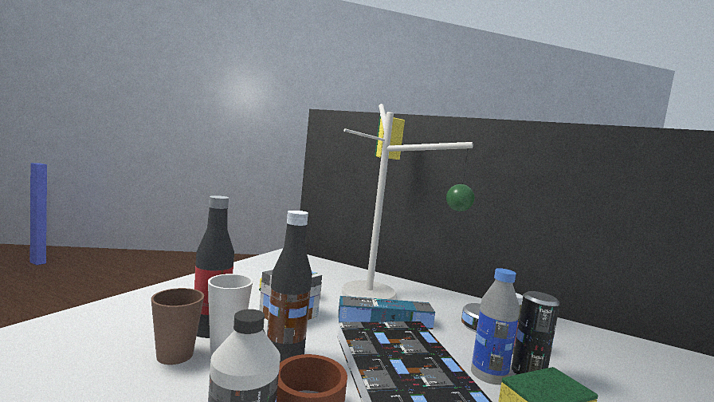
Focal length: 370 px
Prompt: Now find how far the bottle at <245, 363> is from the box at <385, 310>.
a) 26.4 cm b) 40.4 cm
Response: b

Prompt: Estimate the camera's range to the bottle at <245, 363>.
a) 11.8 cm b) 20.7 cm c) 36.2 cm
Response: c

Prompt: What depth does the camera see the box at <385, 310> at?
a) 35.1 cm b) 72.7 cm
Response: b

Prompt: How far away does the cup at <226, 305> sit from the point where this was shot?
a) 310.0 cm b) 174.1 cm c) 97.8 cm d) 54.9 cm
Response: d

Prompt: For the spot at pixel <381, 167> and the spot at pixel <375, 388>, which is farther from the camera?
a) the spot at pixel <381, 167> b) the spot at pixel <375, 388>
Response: a

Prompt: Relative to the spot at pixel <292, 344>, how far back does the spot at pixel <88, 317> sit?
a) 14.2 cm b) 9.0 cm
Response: b

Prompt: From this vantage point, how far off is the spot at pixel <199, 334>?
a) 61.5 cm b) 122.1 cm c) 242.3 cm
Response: a

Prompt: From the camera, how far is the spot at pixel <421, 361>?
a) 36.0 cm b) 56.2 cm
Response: b

